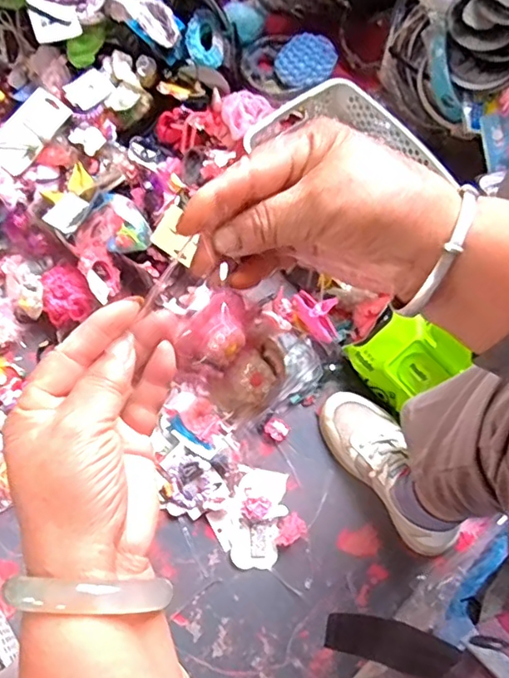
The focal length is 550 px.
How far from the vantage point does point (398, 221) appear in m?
0.256

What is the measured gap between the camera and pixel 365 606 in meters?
0.711

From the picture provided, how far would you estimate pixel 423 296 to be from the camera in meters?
0.277

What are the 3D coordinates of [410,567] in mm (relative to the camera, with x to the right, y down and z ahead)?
(209, 309, 733)

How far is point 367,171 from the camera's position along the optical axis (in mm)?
261

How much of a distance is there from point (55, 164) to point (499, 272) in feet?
2.420

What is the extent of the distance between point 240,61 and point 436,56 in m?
0.327

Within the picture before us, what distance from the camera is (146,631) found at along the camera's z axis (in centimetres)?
23.3

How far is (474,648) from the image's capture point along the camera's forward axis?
0.254 m

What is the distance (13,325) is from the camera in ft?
2.587

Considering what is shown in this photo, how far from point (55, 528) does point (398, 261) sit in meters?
0.197

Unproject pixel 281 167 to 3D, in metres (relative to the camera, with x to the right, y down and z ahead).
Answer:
(0.012, -0.078, 0.269)

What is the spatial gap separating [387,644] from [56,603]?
9.88 inches

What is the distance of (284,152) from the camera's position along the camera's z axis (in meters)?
0.270

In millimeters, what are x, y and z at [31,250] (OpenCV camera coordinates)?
(-328, -128, 808)

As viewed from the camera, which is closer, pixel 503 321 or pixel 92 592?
pixel 92 592

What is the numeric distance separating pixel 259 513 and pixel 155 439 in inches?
6.66

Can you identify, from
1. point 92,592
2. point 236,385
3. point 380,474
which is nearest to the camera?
point 92,592

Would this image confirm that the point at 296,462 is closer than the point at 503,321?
No

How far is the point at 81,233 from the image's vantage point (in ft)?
2.501

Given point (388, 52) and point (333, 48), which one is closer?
point (388, 52)

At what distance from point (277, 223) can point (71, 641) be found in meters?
0.201

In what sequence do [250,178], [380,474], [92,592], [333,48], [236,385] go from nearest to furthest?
[92,592], [250,178], [236,385], [380,474], [333,48]
